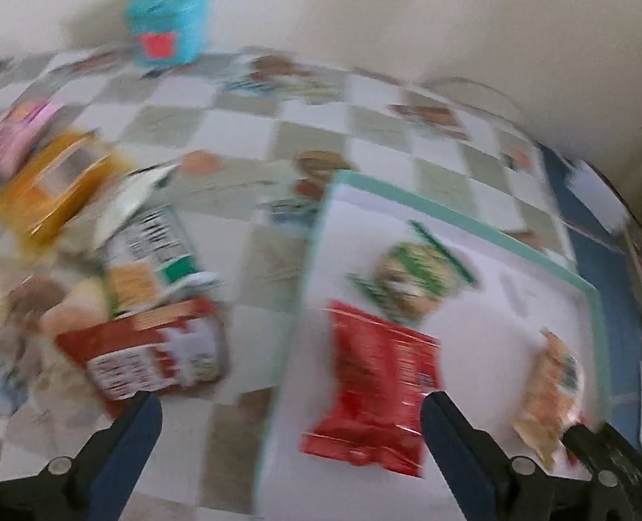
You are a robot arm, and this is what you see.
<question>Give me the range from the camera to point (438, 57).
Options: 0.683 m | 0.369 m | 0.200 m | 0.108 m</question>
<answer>0.369 m</answer>
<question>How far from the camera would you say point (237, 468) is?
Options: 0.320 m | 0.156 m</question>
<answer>0.156 m</answer>
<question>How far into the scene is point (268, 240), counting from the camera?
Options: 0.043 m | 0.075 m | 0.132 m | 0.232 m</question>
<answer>0.232 m</answer>
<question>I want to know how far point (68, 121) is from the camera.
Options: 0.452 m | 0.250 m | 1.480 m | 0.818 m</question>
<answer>0.250 m</answer>
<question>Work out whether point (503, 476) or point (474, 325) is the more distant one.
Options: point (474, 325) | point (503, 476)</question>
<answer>point (474, 325)</answer>
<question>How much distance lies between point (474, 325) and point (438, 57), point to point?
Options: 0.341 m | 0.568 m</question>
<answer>0.341 m</answer>
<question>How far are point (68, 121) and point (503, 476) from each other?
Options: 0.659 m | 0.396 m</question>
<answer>0.396 m</answer>
